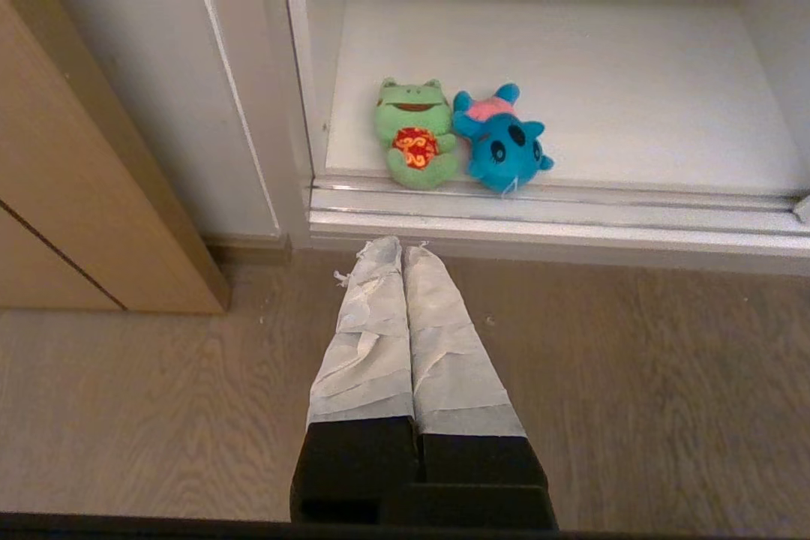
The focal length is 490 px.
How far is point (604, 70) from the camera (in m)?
0.875
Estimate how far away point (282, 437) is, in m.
0.697
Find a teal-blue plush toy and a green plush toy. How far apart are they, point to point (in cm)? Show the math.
Teal-blue plush toy: pixel (508, 160), depth ~ 69.6 cm
Green plush toy: pixel (418, 139), depth ~ 72.7 cm
Offset across the image ~ 13.0 cm
Depth offset = 72.7 - 69.6 = 3.1 cm
Straight-line distance = sqrt(offset across the image**2 + depth offset**2) = sqrt(13.0**2 + 3.1**2) = 13.4 cm
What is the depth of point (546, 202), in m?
0.769
